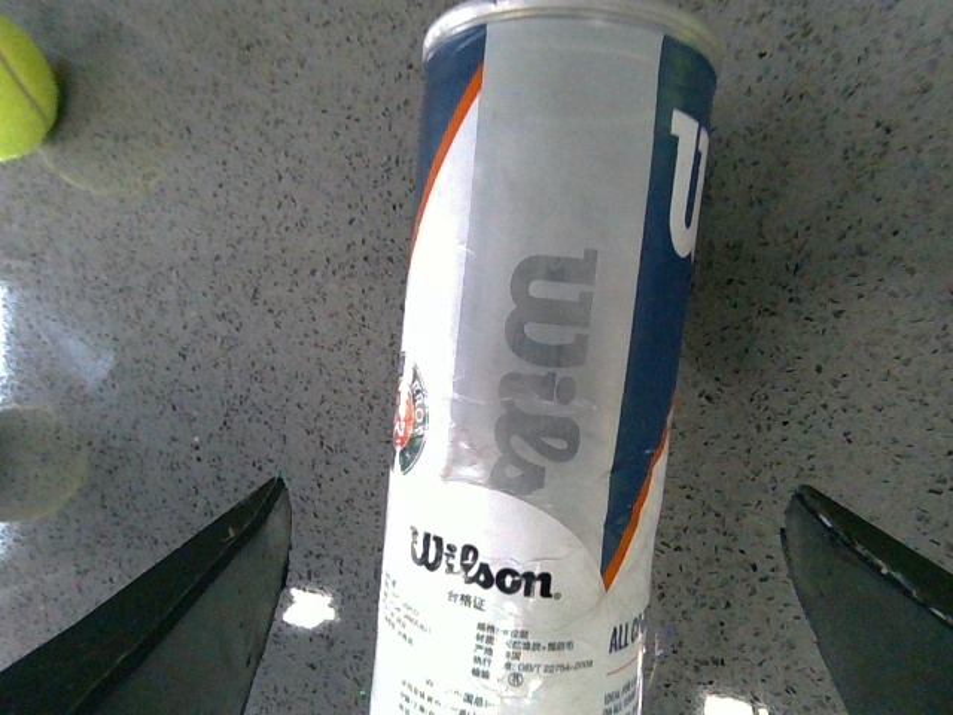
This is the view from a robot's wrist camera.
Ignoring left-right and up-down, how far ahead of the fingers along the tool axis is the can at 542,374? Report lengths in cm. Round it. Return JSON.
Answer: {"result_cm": 3}
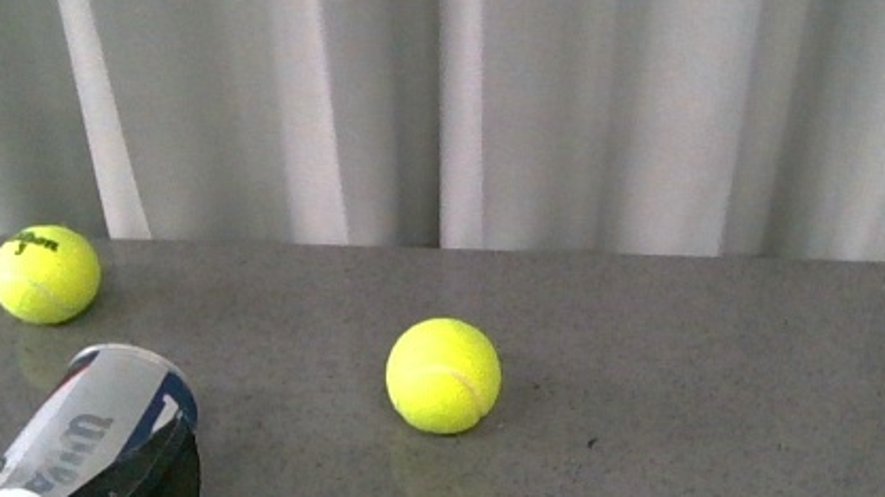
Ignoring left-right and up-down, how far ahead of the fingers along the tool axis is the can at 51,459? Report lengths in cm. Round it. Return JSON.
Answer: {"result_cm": 20}
